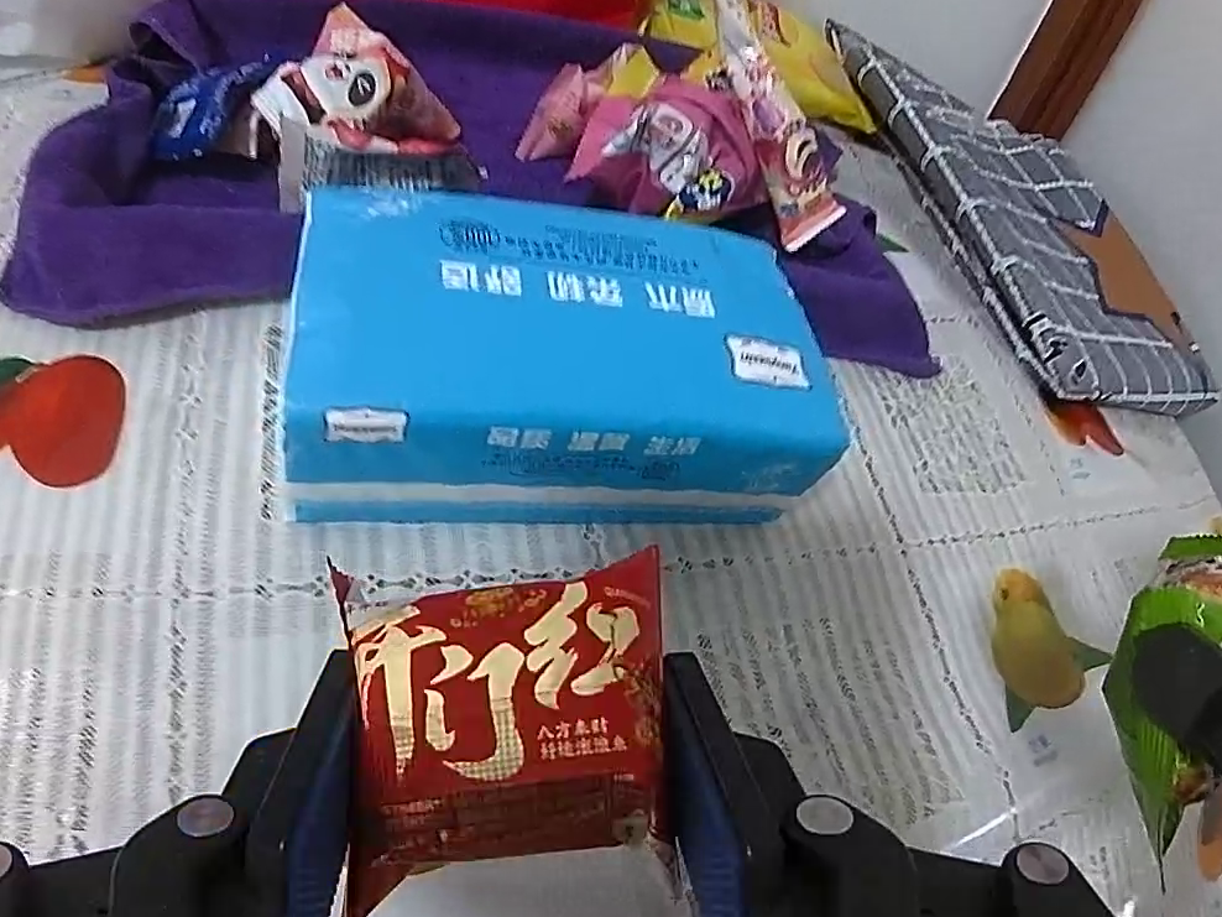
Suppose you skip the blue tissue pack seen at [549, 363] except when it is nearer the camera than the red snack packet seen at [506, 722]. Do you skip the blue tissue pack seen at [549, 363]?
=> Yes.
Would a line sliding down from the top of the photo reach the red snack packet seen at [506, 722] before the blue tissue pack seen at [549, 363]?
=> No.
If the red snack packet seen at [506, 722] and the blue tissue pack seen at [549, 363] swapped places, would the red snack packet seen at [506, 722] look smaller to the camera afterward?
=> Yes.
